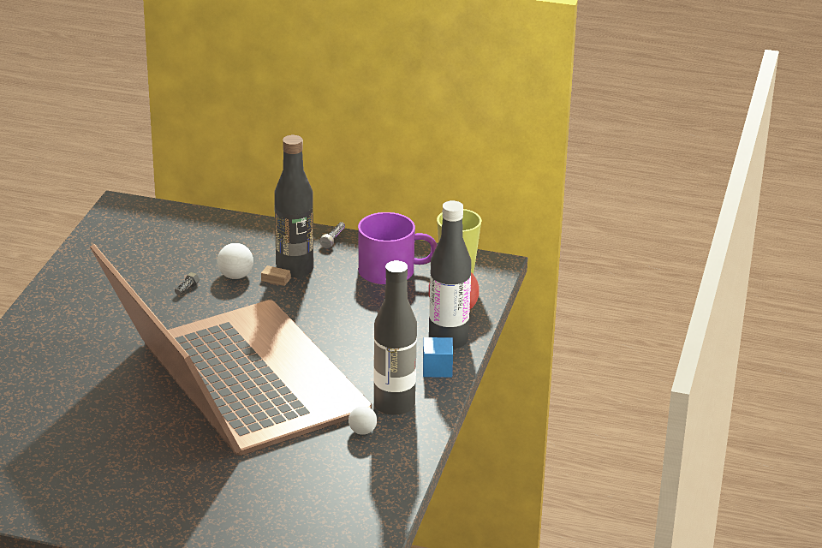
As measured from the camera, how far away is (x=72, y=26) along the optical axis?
579.4 cm

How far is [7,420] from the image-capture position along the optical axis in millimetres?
2724

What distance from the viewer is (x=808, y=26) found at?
5882mm

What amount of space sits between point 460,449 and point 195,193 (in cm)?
69.5

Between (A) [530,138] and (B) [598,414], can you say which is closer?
(A) [530,138]

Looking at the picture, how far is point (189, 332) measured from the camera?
2897mm

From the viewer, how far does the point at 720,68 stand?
5.628 m

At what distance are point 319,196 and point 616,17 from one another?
2.672 metres

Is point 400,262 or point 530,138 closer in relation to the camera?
point 400,262

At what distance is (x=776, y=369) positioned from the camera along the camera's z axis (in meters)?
4.347

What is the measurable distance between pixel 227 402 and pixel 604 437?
153.7 centimetres

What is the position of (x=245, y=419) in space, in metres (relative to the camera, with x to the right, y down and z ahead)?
(-0.233, 0.205, 2.714)

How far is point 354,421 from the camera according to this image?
2690 millimetres

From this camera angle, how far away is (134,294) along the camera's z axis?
2.651 meters

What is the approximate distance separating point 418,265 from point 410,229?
0.067 metres

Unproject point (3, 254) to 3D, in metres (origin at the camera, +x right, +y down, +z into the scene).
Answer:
(-0.990, -0.047, 4.698)

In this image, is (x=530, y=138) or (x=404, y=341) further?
(x=530, y=138)
